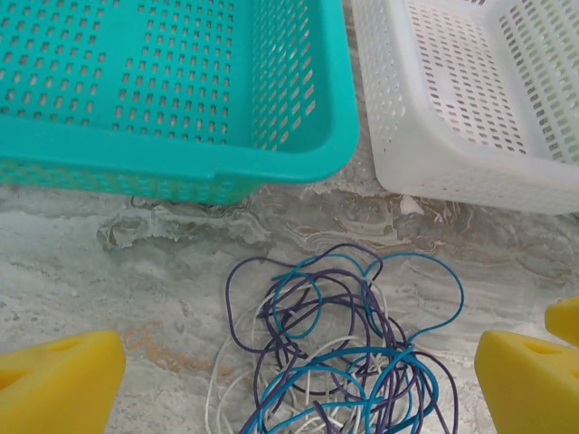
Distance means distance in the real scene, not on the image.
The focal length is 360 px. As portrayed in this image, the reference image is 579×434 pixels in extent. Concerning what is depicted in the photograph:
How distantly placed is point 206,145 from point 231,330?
11.7cm

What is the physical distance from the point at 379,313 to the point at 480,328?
93 mm

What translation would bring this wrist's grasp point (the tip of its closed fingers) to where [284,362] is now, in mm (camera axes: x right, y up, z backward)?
(-7, -51, -117)

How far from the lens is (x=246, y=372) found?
0.202 m

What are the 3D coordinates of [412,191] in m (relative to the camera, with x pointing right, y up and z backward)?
(0.090, 0.020, -0.269)

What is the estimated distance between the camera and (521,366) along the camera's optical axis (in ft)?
0.250

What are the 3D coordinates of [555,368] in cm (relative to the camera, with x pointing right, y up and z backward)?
(5.2, -3.0, -7.0)

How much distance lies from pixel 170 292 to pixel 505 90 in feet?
1.313

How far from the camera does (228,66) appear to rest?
0.287m

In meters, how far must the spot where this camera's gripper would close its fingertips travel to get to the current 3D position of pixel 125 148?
0.088

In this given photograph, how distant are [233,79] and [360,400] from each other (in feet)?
0.795

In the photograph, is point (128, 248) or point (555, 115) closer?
point (128, 248)

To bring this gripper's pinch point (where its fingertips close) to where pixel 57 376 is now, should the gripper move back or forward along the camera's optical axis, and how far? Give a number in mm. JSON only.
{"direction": "back", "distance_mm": 23}

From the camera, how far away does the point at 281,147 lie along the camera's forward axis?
20.1 centimetres

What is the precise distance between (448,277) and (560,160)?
18.3 centimetres

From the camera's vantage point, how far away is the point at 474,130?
343 millimetres

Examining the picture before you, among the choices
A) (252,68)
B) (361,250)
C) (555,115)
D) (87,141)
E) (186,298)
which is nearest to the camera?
(87,141)

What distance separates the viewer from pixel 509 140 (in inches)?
13.95

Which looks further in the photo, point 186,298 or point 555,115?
point 555,115

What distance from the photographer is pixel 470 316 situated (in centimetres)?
26.3

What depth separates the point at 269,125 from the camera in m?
0.226

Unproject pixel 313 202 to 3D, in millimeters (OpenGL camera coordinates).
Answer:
(14, 11, -262)

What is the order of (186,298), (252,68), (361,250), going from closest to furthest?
(186,298) < (361,250) < (252,68)

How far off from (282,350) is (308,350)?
0.016 m

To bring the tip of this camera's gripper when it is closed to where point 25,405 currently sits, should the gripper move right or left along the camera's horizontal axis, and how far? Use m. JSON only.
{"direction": "left", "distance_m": 0.049}

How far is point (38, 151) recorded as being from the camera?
11.4 centimetres

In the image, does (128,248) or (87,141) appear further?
(128,248)
